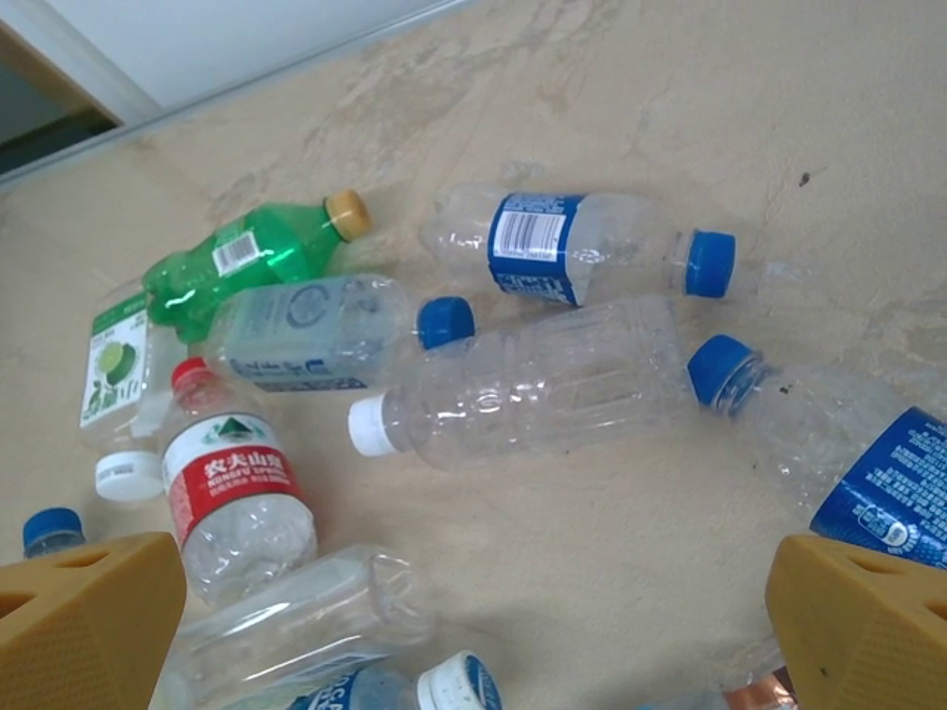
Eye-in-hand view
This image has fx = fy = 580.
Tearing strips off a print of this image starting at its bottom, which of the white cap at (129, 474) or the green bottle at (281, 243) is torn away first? The white cap
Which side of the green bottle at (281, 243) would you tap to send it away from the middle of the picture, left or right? Right
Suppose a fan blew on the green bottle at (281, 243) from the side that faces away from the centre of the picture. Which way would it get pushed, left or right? Right
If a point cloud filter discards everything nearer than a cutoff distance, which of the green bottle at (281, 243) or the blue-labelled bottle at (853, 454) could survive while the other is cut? The green bottle
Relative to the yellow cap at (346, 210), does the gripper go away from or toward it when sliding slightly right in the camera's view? Away from
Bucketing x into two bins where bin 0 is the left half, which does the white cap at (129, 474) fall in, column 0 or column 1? Column 0
